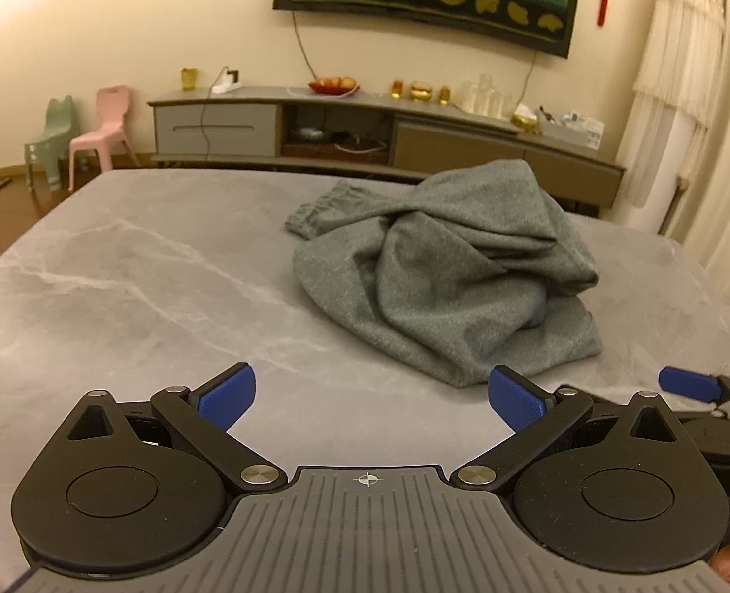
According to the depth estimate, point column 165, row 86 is 5.2 feet from the camera.
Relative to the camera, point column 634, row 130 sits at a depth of 4.6 feet.
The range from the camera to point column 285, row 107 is 4.6 feet.
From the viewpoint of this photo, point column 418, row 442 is 0.8 feet away.
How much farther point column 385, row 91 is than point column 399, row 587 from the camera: 5.2 feet.
